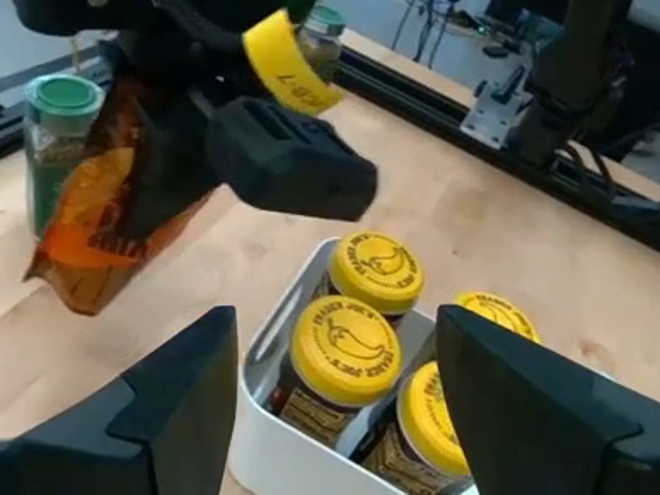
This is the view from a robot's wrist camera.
Question: Which is closer to the manipulator's fingertips, the upright green-lidded jar or the packet?
Answer: the packet

Question: From the wrist camera view, how far is the jars from the fingertips?
Answer: approximately 128 mm

